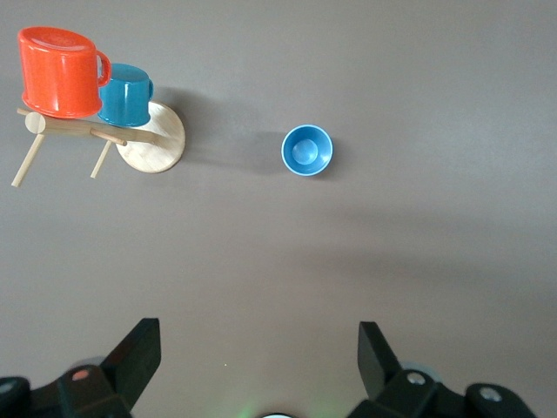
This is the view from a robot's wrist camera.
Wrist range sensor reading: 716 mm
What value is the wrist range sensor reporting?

716 mm

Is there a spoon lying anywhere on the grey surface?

No, there isn't.

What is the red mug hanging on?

The red mug is hanging on a wooden mug rack.

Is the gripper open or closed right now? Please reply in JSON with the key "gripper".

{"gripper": "open"}

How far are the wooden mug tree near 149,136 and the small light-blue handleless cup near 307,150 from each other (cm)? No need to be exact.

~29 centimetres

